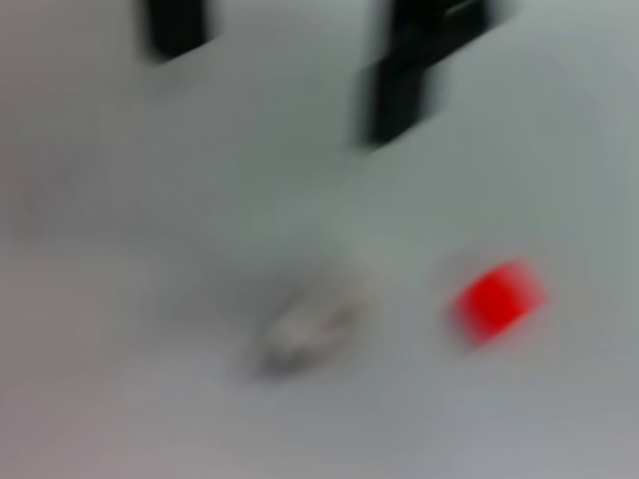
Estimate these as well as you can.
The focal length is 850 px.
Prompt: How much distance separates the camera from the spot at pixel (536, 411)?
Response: 22.7 centimetres

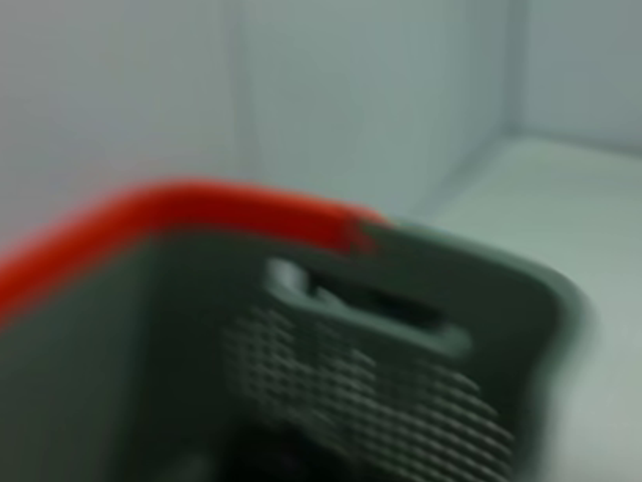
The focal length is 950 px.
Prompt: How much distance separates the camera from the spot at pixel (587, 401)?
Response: 62.3 centimetres

